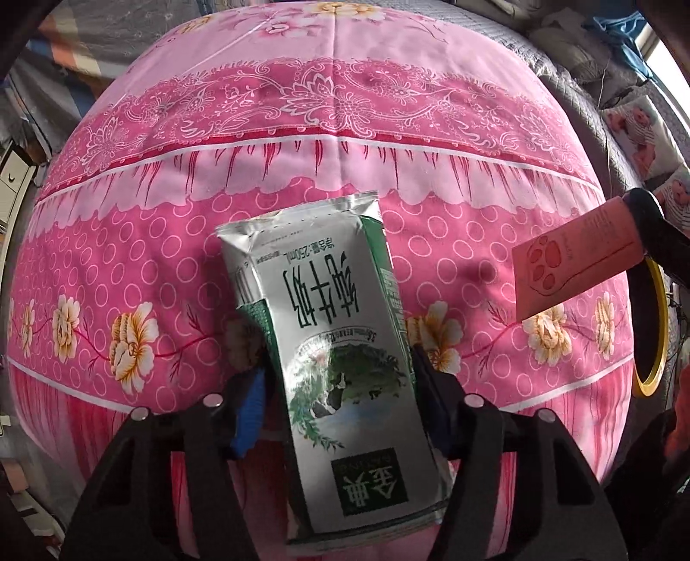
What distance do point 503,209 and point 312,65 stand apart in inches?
8.48

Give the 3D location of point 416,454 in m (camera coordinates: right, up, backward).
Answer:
(0.025, -0.062, -0.077)

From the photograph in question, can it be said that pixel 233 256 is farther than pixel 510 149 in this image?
No

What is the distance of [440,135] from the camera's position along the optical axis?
0.584 feet

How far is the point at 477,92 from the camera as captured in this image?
0.666ft

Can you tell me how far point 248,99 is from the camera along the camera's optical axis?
17.5 centimetres

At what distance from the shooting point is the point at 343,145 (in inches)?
6.47

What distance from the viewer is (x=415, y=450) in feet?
0.256

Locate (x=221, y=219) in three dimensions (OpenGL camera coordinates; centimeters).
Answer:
(-7.3, 3.6, -14.2)

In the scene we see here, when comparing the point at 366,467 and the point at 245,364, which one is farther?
the point at 245,364

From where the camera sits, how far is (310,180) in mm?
153

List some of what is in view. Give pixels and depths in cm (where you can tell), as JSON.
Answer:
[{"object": "yellow-rimmed bin", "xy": [653, 327]}, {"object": "pink flowered bed", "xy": [337, 142], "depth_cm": 16.4}]

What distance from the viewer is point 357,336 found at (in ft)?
0.324

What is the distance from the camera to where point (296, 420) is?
8.5 cm

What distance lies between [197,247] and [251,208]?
0.039m

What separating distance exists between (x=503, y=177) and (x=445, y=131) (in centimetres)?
6.0

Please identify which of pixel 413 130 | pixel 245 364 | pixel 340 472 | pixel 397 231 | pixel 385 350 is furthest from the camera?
pixel 413 130

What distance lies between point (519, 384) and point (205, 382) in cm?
17.5
